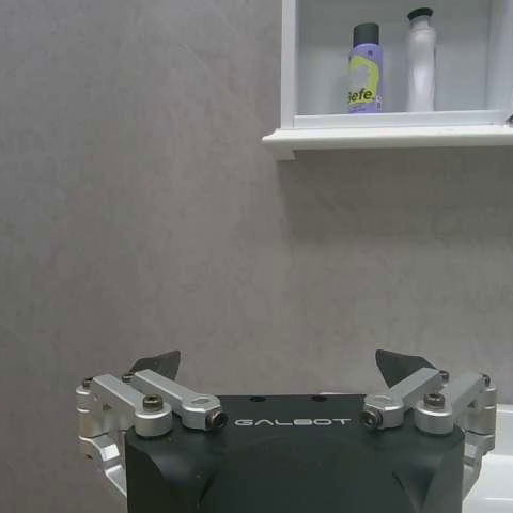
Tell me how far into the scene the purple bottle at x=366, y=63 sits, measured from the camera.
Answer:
0.540 m
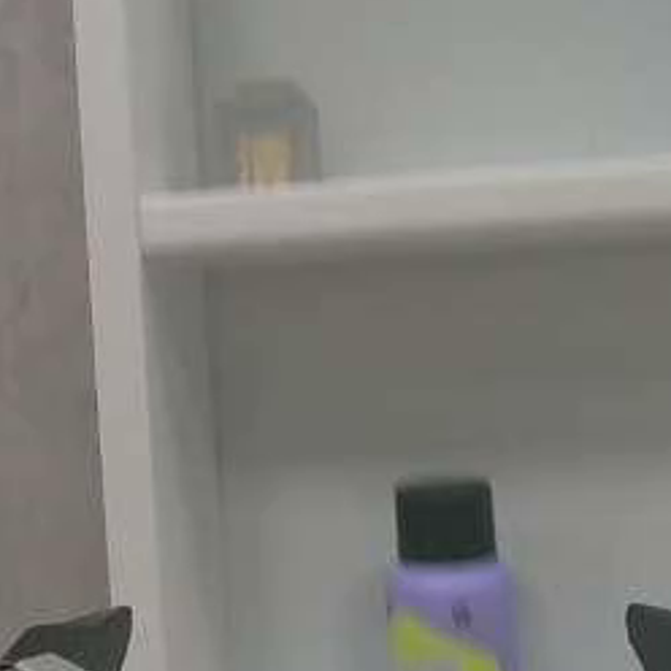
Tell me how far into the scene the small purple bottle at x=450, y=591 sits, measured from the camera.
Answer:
0.352 m
